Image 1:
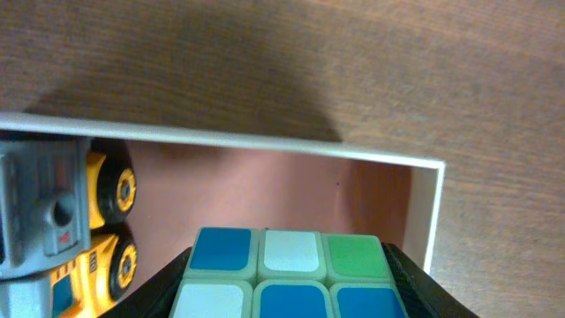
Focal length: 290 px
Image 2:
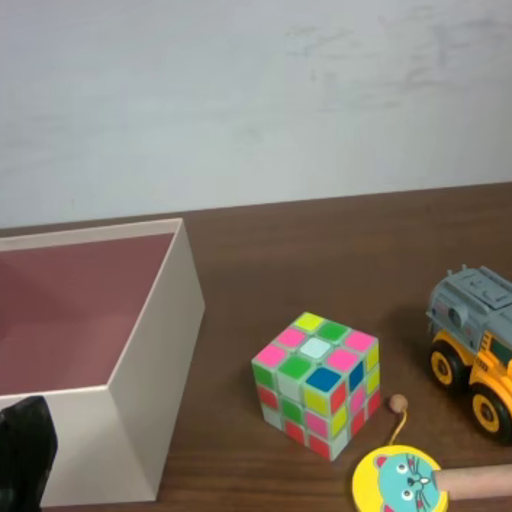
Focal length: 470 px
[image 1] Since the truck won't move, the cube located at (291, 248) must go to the left in the image to meet it.
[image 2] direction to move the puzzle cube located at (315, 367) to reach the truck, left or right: right
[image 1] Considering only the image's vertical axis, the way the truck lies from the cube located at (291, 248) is up.
